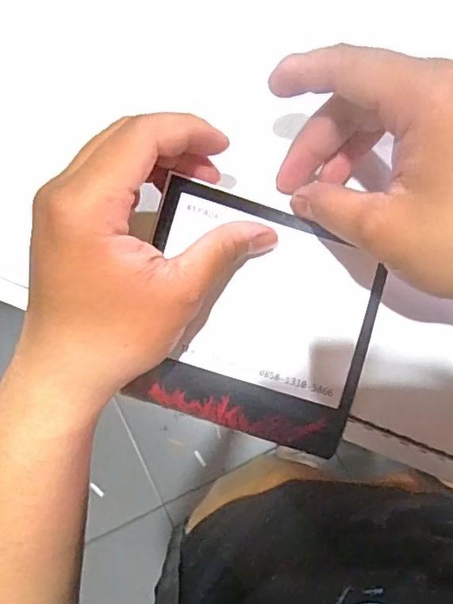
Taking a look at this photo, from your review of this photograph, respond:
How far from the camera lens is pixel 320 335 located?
223 mm

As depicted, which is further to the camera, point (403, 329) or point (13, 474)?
point (403, 329)

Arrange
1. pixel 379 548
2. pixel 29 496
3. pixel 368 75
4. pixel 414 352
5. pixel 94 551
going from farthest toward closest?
pixel 94 551 > pixel 379 548 > pixel 414 352 > pixel 29 496 > pixel 368 75

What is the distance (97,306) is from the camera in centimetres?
18.2

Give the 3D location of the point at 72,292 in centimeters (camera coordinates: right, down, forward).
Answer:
(-5.3, -0.3, 18.1)

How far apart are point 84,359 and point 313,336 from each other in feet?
0.32

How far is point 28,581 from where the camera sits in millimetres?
206

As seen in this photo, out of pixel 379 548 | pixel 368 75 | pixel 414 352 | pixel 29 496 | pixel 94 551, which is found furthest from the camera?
pixel 94 551

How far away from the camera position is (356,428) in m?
0.22

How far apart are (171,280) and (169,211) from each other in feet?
0.14

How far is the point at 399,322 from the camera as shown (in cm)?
22.7

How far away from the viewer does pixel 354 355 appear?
0.22 m

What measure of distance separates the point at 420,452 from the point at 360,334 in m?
0.06

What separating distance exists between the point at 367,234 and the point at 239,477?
0.44 metres

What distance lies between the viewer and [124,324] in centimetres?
18.5

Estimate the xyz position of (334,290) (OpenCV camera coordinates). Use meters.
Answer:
(0.048, -0.005, 0.226)

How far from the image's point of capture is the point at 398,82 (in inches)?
6.66

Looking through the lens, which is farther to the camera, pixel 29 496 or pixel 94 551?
pixel 94 551

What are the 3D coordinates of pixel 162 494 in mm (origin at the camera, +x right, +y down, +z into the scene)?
(-153, 456, 1208)

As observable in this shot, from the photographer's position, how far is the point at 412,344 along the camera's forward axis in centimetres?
22.4

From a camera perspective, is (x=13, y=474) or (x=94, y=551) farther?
(x=94, y=551)

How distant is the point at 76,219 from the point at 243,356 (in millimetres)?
91

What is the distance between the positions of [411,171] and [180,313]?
0.10 m
